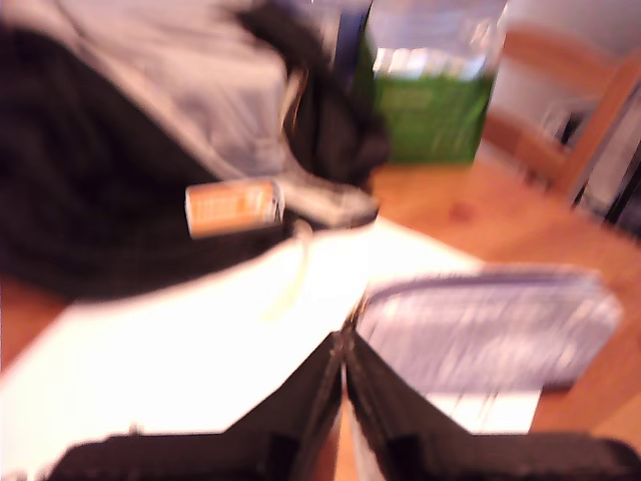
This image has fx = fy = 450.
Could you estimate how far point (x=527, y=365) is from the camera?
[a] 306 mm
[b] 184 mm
[a]

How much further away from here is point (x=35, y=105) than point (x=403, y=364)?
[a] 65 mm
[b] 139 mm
[a]

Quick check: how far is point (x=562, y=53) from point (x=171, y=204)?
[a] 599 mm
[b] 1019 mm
[a]

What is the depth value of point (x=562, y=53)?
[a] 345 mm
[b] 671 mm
[b]

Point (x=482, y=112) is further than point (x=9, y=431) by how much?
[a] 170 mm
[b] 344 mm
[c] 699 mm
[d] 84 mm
[b]

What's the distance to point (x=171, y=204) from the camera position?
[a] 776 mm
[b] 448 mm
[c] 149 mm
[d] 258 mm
[b]

